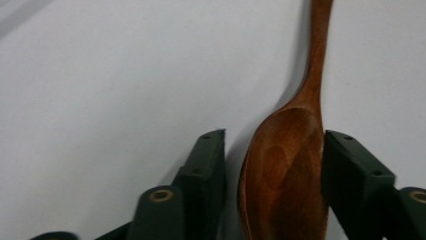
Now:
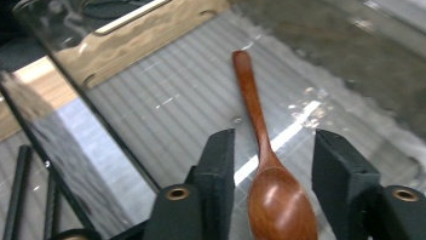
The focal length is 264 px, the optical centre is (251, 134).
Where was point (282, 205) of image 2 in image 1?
moved
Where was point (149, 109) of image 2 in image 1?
out of view
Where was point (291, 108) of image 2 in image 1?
out of view
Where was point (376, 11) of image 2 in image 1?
out of view
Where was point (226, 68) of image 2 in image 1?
out of view
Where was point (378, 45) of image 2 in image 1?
out of view
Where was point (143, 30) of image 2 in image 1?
out of view
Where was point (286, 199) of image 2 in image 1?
moved
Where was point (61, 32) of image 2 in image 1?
out of view
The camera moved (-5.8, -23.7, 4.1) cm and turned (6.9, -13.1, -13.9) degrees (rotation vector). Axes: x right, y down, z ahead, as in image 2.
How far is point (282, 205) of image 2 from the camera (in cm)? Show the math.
Match in image 1: it moved, so can't triangulate
Depth ≈ 16.6 cm
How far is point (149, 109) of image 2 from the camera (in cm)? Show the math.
Match in image 1: out of view, so can't triangulate
Depth ≈ 22.0 cm
